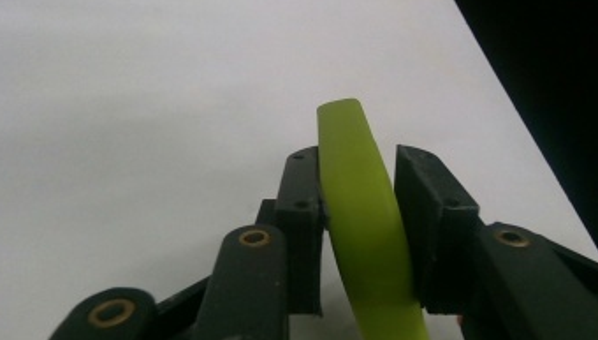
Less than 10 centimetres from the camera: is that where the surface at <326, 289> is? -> No
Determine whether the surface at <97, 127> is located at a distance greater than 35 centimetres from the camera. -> No
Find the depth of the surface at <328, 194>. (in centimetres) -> 9.2 centimetres
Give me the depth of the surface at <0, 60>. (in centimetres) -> 15.9 centimetres
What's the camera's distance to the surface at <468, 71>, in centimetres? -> 41.3 centimetres
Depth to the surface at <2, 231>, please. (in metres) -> 0.137 metres
